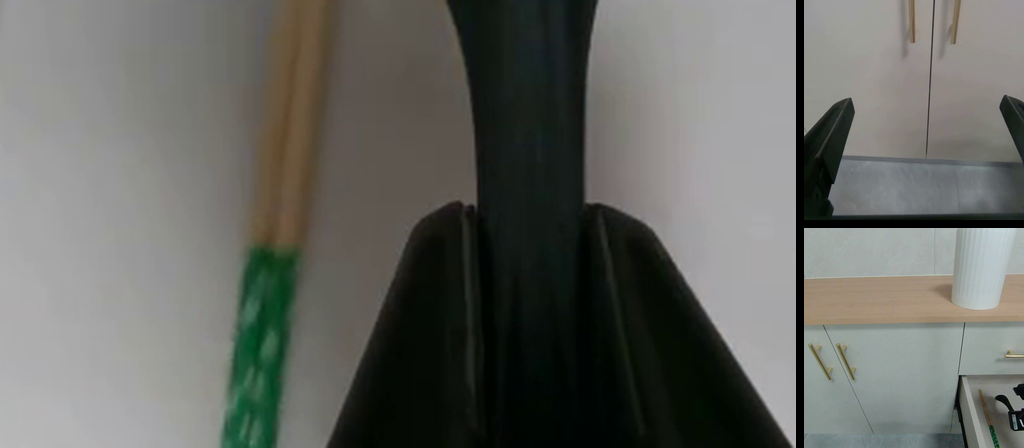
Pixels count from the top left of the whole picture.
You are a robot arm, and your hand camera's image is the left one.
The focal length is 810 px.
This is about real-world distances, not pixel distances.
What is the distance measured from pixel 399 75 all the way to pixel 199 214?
0.06 meters

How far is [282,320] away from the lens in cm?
20.9

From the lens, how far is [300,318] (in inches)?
8.32

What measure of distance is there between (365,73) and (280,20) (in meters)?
0.03

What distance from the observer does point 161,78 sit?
0.712ft

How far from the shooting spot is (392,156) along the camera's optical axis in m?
0.21

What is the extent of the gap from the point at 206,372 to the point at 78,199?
56 mm

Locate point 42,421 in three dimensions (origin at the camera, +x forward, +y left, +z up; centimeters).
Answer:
(21.7, 9.2, -5.2)

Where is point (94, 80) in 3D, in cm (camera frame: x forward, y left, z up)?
(21.7, 7.8, 3.7)

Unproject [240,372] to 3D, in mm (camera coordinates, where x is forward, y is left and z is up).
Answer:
(207, 39, -37)

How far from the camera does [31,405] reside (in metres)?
0.22

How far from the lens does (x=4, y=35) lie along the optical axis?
0.22 metres

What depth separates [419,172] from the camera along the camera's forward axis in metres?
0.21

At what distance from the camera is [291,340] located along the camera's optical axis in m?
0.21

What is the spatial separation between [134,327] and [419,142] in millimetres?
88

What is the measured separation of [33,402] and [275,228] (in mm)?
78

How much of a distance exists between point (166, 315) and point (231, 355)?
0.02m

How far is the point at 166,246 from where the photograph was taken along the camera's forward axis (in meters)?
0.22
